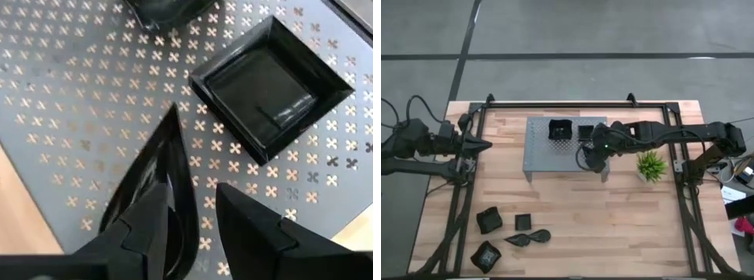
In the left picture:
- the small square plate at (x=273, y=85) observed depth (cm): 15
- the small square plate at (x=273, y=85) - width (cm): 6
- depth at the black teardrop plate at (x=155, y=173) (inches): 6
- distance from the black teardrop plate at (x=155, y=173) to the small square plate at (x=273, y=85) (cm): 8
